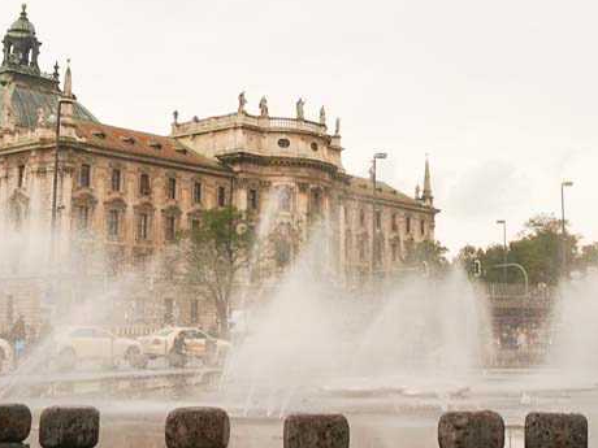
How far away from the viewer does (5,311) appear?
3039 inches

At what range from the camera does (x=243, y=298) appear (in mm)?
79891

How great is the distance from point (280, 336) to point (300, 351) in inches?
32.1

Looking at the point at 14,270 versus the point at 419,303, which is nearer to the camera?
the point at 419,303

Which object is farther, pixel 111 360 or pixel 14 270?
pixel 14 270

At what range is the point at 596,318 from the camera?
34472mm

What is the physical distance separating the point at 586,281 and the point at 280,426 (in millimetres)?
23469

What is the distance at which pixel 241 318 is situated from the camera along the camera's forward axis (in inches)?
1688

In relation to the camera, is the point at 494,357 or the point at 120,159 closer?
the point at 494,357

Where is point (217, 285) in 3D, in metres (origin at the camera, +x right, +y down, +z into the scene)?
(-6.11, 4.63, 73.66)

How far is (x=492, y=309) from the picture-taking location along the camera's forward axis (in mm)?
65665

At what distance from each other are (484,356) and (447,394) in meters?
21.4

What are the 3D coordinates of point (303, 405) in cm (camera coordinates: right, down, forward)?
(12, 343, 1812)

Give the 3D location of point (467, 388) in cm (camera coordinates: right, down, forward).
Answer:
(395, 386, 2189)

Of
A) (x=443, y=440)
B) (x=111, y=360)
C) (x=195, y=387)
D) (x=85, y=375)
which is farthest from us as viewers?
(x=111, y=360)

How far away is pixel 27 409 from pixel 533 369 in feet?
72.2

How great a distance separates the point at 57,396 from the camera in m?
21.7

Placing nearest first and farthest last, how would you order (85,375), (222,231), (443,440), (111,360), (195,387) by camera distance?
(443,440)
(195,387)
(85,375)
(111,360)
(222,231)

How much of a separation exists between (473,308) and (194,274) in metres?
38.7

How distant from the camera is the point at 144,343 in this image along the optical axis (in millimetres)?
42523

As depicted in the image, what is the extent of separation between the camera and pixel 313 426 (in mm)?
10607

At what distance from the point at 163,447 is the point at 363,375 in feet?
52.7

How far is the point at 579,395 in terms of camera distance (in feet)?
64.1
